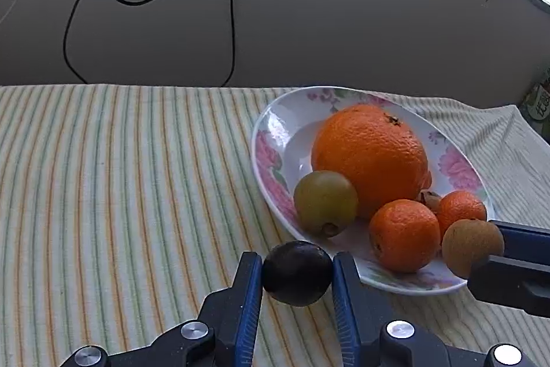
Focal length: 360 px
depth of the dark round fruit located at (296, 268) 4.4 in
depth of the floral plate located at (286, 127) 9.5 in
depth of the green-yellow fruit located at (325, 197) 6.8 in
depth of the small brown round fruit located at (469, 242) 4.9 in
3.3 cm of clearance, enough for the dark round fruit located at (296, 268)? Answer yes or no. yes
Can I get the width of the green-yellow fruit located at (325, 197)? 1.3 in
